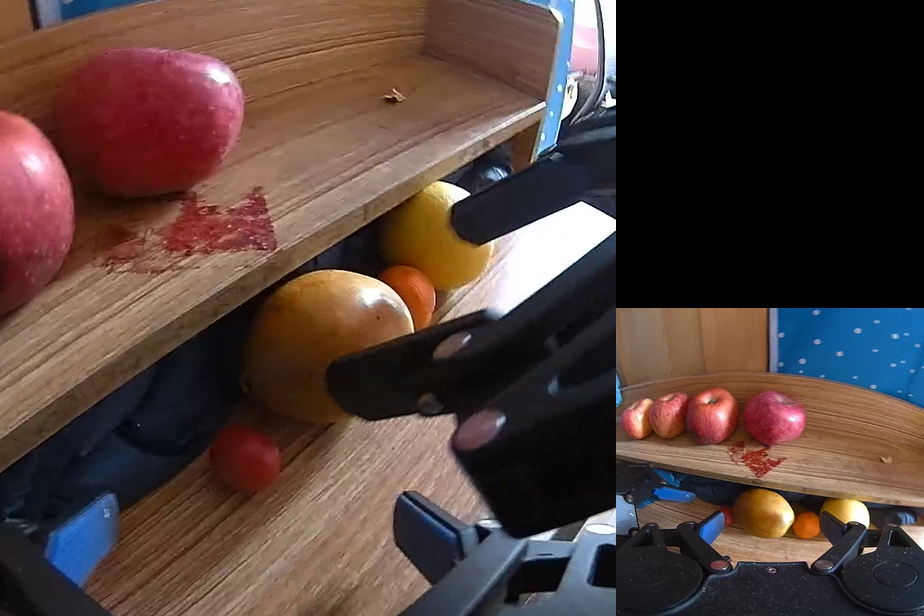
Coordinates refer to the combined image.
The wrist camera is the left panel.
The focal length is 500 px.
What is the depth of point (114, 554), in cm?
16.3
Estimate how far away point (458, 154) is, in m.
0.212
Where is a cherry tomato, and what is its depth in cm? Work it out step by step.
Position in the image: (246, 457)
Edges: (216, 436), (273, 482)
Size in pixels = sqrt((273 - 216)**2 + (482 - 436)**2) = 73 px
Physical size ~ 2.6 cm
Distance from the camera = focal length * physical size / size in pixels = 500 * 2.6 / 73 = 17.8 cm
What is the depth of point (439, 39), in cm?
29.6
